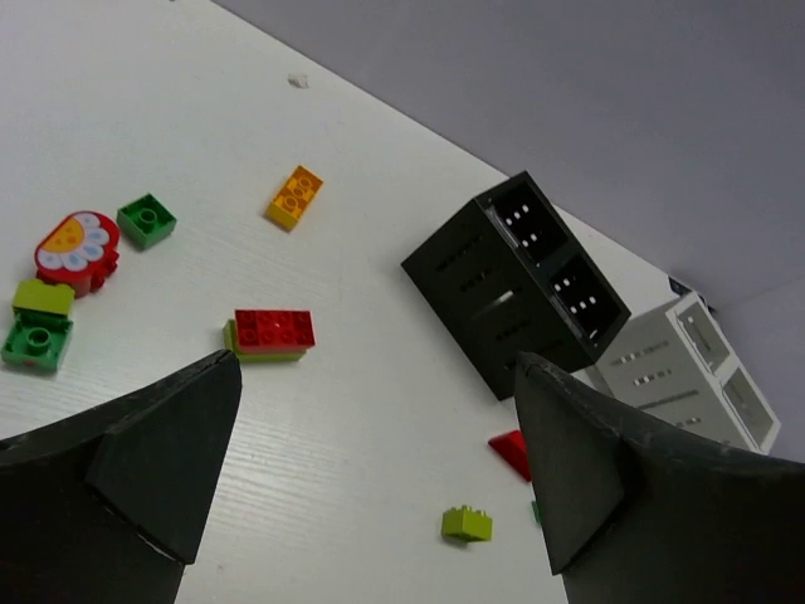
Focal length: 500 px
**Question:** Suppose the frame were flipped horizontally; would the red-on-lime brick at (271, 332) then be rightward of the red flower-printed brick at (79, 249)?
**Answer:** no

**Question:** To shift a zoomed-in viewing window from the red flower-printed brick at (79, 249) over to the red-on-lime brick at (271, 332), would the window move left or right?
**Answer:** right

